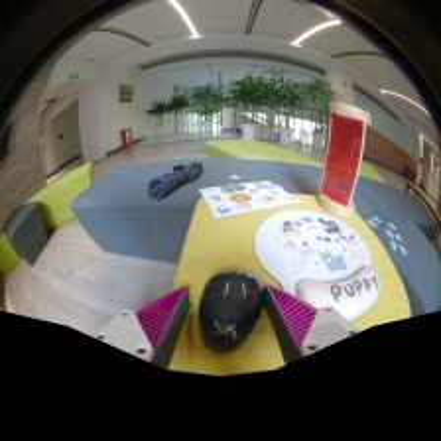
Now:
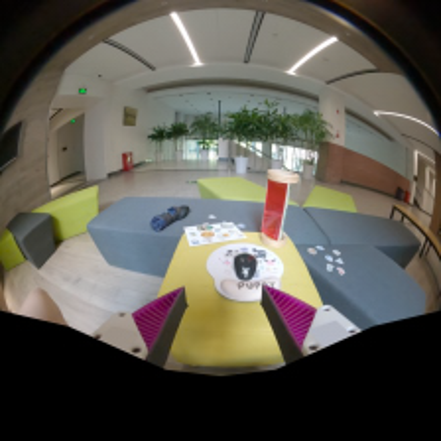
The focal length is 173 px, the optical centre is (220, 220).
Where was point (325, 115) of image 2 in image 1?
[334, 86]
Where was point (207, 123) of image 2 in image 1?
[209, 93]
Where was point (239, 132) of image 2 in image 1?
[245, 99]
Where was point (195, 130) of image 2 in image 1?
[197, 101]
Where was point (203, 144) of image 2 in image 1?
[206, 115]
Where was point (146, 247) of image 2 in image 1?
[145, 224]
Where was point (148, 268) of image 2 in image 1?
[150, 253]
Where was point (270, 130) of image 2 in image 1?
[278, 98]
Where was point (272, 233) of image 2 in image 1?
[340, 194]
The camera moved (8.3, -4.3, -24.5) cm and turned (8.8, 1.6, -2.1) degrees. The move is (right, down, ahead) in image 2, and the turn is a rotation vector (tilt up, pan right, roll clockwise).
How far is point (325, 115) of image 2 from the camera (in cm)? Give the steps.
Same point in image 1: (334, 86)
Lens distortion: too large to triangulate
Estimated depth ≈ 339.2 cm
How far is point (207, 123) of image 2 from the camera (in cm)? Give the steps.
Same point in image 1: (209, 93)
Lens distortion: too large to triangulate
Estimated depth ≈ 553.0 cm
